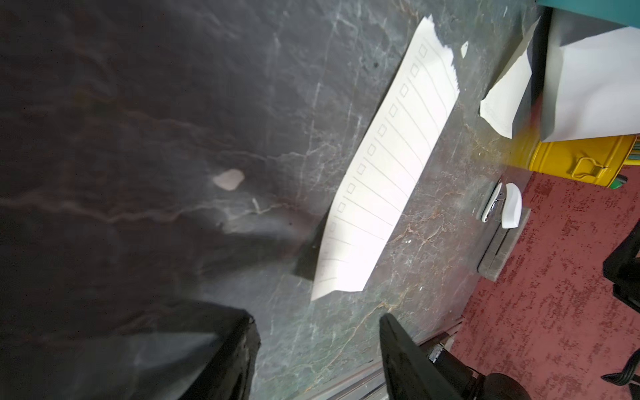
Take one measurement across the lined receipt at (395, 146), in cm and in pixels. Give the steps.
Real size: about 14.6 cm
Opposite edges: (323, 295), (445, 47)
Size in pixels = sqrt((445 - 323)^2 + (295 - 47)^2) = 276 px
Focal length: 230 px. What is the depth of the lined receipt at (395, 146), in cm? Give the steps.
Distance from the camera = focal length * real size / size in pixels = 230 * 14.6 / 276 = 12.2 cm
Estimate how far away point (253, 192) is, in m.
0.08
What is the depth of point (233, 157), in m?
0.07
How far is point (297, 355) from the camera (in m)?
0.13
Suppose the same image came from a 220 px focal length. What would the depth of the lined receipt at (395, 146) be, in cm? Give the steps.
Distance from the camera = focal length * real size / size in pixels = 220 * 14.6 / 276 = 11.6 cm
